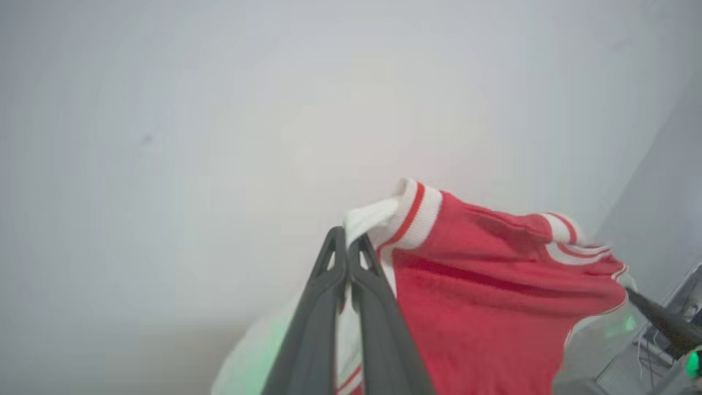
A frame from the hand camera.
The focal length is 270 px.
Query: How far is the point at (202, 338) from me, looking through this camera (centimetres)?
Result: Depth: 33.6 cm.
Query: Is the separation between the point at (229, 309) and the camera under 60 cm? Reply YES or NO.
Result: YES
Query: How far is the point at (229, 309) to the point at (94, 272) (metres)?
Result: Straight line: 0.143 m.
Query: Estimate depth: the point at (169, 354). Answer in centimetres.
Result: The depth is 32.9 cm.
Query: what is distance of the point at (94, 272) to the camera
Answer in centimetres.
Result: Estimated at 26.3 cm.
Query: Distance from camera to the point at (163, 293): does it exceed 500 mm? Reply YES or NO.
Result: NO
